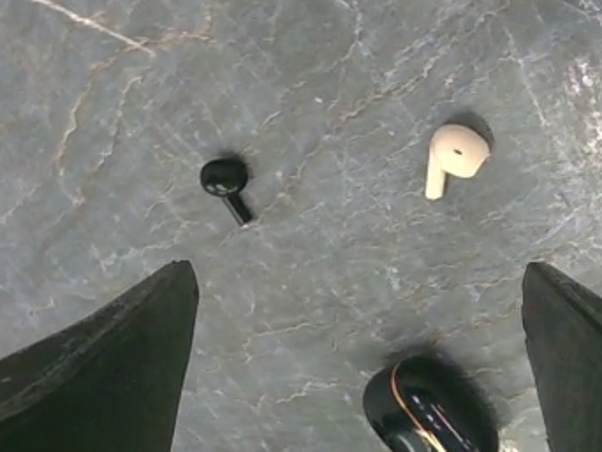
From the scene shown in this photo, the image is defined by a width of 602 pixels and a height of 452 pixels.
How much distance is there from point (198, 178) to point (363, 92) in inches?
3.74

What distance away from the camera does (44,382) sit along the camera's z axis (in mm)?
89

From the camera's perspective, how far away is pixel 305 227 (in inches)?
10.82

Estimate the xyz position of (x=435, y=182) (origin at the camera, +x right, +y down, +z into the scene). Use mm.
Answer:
(45, -15, 225)

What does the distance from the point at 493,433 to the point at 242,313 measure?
0.407 ft

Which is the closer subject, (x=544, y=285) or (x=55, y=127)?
(x=544, y=285)

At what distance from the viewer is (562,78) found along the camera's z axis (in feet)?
0.622

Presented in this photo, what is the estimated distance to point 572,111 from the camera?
19.3cm

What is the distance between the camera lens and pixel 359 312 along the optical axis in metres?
0.282

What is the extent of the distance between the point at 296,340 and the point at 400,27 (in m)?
0.156

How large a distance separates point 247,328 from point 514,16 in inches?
7.66

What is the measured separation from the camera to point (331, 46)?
22.7cm

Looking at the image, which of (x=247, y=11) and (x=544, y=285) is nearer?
(x=544, y=285)

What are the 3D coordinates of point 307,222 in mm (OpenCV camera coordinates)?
(3, -2, 273)

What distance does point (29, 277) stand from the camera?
16.36 inches

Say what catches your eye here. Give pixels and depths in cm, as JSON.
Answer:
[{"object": "beige earbud", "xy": [455, 159], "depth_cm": 20.8}, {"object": "closed black case", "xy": [430, 419], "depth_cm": 25.7}]

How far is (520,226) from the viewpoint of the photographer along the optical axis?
8.71 inches

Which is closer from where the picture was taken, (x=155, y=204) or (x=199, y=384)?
(x=155, y=204)
